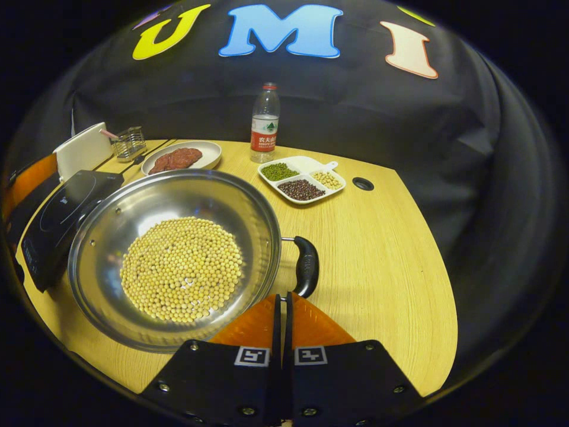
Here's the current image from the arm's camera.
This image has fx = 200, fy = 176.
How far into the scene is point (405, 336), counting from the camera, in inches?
Close to 6.1 in.

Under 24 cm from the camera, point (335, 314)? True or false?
True.

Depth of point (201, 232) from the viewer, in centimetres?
24.2 cm from the camera.

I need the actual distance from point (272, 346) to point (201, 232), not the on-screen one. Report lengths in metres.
~0.205 m

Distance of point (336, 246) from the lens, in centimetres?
27.2 cm from the camera.

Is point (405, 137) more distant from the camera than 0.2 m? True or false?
True.

